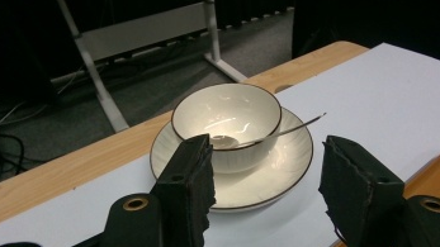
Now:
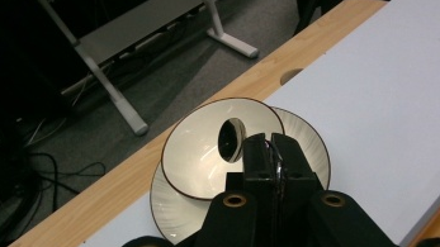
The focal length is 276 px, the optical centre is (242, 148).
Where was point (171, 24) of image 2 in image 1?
[172, 42]
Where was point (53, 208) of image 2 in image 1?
hidden
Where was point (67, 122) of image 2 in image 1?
[46, 110]
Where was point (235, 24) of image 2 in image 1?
[231, 54]
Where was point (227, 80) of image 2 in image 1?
hidden
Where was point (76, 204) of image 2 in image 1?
[67, 160]
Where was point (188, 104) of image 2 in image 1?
hidden
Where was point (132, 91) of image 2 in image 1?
[120, 94]
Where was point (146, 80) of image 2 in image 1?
[137, 86]
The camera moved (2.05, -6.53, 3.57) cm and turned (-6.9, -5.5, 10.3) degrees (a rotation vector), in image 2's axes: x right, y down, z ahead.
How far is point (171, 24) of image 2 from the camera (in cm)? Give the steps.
In image 1: (172, 42)
Lens distortion: small
Corrected for the turn = (172, 42) rotated by (6.9, 5.5, -10.3) degrees = (175, 18)
Disparity in y = 18 - 24 = -6 px, too small to triangulate
Depth ≈ 208.9 cm
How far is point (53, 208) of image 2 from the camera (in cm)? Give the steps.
In image 1: hidden, so can't triangulate
Depth ≈ 123.1 cm
